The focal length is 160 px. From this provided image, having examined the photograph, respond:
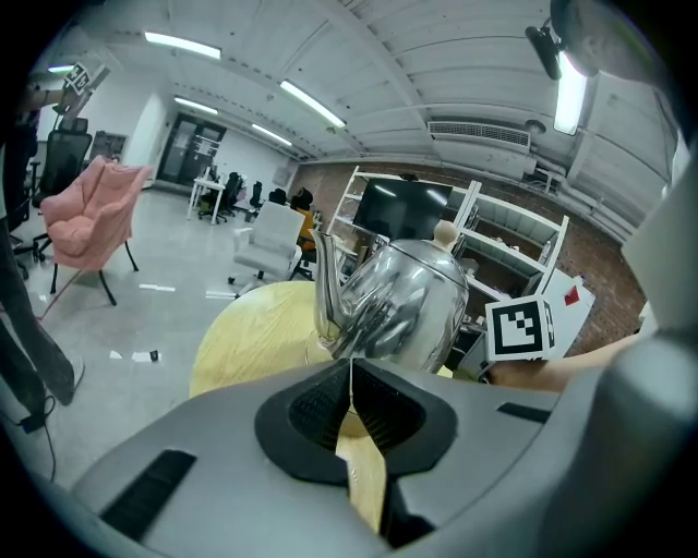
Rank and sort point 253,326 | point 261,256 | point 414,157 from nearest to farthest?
point 253,326 < point 261,256 < point 414,157

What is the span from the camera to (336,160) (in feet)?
13.023

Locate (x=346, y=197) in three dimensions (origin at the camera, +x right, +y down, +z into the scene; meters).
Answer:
(-0.065, -1.494, 2.865)

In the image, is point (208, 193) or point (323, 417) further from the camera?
point (208, 193)

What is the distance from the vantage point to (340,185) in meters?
3.826

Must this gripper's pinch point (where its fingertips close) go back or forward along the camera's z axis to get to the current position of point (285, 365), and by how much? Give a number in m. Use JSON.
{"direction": "forward", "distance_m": 0.084}

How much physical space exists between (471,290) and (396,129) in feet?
9.564

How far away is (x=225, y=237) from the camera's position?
7.909ft

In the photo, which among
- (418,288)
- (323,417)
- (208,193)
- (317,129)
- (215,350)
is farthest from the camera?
(317,129)

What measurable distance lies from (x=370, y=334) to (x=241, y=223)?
15.056ft

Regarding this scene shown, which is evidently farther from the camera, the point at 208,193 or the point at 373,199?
the point at 208,193

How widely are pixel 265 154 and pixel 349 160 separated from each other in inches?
113.82

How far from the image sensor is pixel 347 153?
12.432 feet

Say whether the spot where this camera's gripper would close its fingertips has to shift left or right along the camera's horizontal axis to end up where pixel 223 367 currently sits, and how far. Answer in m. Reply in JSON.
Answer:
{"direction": "left", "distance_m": 0.151}

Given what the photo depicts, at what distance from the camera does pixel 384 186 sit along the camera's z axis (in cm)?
194.1

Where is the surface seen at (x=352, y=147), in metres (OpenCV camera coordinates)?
(0.070, -3.066, 3.265)

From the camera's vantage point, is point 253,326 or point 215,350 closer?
point 215,350

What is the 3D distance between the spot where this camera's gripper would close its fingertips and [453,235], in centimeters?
14.2

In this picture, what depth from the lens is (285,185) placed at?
16.353ft

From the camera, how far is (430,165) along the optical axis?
2.325 meters

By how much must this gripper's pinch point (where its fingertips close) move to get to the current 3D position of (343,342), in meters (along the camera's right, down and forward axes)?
(-0.014, 0.006, 0.037)

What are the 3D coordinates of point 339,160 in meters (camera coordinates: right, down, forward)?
(-0.271, -3.174, 3.883)

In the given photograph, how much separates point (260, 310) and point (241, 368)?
0.409 ft

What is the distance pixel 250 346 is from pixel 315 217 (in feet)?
13.787

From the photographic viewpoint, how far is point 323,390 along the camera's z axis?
0.257ft

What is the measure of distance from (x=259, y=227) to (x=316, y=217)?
2695 millimetres

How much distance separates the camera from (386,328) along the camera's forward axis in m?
0.139
